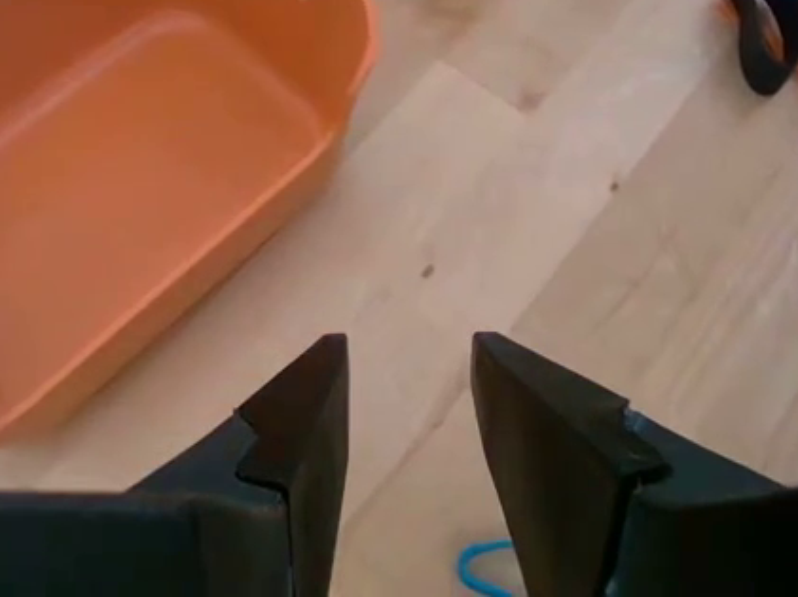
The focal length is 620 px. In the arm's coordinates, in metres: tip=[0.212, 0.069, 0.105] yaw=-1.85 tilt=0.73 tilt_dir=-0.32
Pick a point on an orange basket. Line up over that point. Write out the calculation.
Orange basket: at (23, 199)
Where the gripper would land: (369, 438)
Gap right in the image ~ -0.138 m
Gap up in the image ~ 0.093 m
Image right, in the arm's axes = (cos(yaw), sin(yaw)) = (cos(-1.85), sin(-1.85)) = (-0.276, -0.961)
Image up, in the arm's axes = (-sin(yaw), cos(yaw)) = (0.961, -0.276)
Move = gap right * image right + gap up * image up = -0.138 * (-0.276, -0.961) + 0.093 * (0.961, -0.276) = (0.127, 0.107) m
New position = tip + move = (0.212, 0.069) + (0.127, 0.107) = (0.339, 0.176) m
Distance to move = sqrt(0.127**2 + 0.107**2) = 0.166 m
Already lined up (within 0.02 m)? 0.166 >= 0.02, so no
